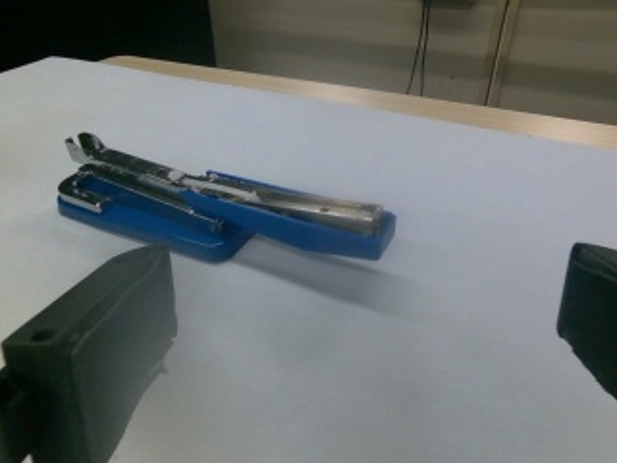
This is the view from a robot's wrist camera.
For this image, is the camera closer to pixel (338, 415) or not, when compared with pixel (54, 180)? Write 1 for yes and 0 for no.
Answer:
1
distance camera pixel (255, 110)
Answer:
38.7 centimeters
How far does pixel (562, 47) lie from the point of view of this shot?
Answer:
118.9 centimeters
